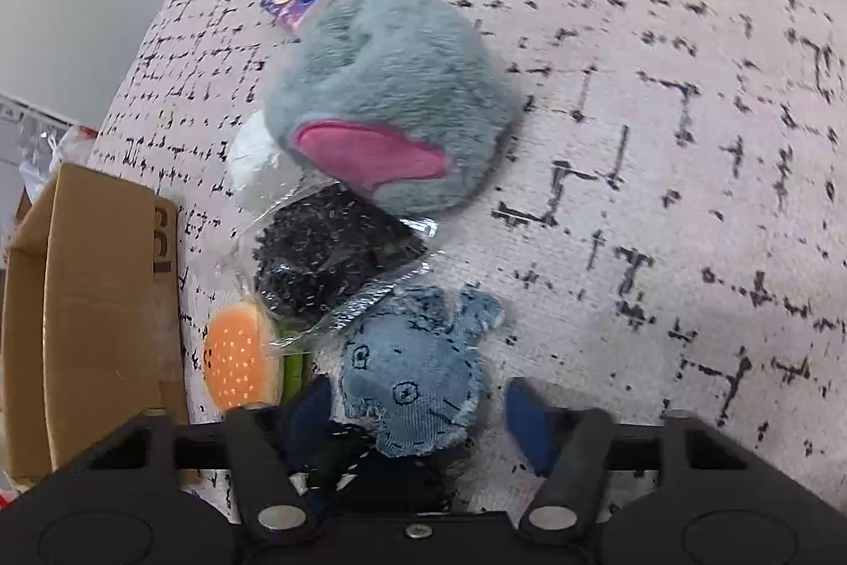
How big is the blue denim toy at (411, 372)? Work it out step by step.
True size ≈ 6.1 cm
Edges: (389, 455), (435, 286)
Size in pixels = √((435 − 389)² + (455 − 286)²) = 175 px
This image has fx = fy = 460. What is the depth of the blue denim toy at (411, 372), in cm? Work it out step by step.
Depth = focal length × true size ÷ size in pixels = 460 × 6.1 ÷ 175 = 16.0 cm
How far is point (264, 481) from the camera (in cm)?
6.6
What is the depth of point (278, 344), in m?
0.18
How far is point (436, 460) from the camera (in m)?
0.16
